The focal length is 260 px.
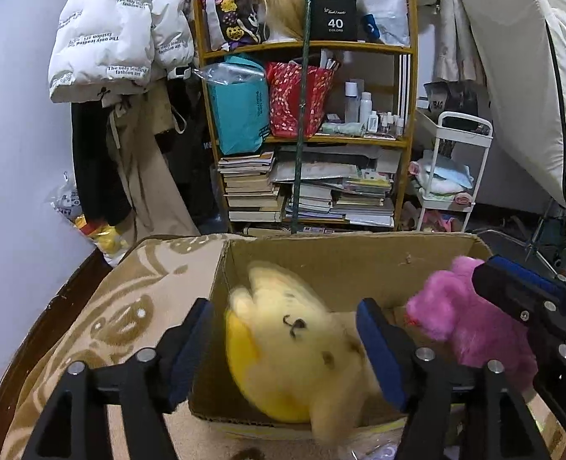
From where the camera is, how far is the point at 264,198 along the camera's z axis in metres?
0.963

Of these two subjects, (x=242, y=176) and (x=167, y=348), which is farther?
(x=242, y=176)

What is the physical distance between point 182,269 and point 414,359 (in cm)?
34.9

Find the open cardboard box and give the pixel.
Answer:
(331, 264)

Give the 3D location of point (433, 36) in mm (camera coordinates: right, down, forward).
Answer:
(611, -797, 702)

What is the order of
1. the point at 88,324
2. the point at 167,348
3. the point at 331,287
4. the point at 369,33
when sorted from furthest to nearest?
the point at 369,33 → the point at 88,324 → the point at 331,287 → the point at 167,348

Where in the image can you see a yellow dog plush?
(289, 365)

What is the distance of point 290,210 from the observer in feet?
3.336

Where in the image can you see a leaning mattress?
(521, 87)

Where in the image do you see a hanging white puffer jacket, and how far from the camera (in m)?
[112,44], 0.394 m

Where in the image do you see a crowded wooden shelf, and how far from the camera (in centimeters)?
(310,137), 81.2 centimeters

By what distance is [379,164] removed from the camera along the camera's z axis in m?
0.906

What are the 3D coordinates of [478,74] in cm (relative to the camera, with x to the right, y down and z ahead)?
(72.3, -58.5, 63.0)

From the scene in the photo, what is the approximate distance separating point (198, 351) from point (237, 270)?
5.79 inches

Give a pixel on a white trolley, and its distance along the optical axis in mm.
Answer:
[454, 179], 689 mm

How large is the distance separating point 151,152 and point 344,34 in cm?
74.6

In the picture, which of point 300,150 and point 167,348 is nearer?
point 167,348

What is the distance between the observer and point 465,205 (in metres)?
0.678

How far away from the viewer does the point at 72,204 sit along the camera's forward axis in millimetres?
715

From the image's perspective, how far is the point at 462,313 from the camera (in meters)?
0.124

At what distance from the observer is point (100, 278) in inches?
38.48

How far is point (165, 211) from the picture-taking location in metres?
0.936
